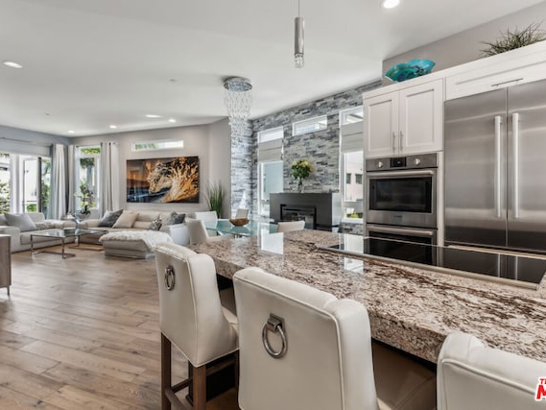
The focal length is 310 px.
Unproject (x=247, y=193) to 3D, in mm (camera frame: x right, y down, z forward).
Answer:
(-588, -262, 6991)

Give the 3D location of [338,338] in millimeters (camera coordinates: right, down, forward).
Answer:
(126, 258, 592)

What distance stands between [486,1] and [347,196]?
318cm

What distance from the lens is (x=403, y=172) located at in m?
2.77

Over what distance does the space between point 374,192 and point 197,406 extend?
2.41 metres

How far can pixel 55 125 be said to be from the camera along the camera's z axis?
734cm

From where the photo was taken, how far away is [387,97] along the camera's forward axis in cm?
286

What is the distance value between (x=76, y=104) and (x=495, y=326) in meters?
6.79

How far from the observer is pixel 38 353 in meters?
2.29

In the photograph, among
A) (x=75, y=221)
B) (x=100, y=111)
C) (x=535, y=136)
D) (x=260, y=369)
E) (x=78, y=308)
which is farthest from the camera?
(x=75, y=221)

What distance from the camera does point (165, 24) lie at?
2743 millimetres

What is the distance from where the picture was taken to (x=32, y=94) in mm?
5095

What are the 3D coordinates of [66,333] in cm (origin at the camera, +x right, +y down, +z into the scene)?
(-176, 110, 262)

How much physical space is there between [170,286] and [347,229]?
13.9 feet

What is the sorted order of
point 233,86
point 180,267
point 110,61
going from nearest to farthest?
point 180,267 → point 110,61 → point 233,86

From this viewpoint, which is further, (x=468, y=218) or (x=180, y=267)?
(x=468, y=218)

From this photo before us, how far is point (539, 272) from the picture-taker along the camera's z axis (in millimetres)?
1118

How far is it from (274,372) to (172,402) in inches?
36.2

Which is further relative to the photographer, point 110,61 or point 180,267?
point 110,61

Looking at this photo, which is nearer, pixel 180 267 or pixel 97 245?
pixel 180 267

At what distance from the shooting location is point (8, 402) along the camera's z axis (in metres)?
1.77

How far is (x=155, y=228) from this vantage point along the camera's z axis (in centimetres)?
654

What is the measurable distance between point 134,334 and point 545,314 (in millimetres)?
2726
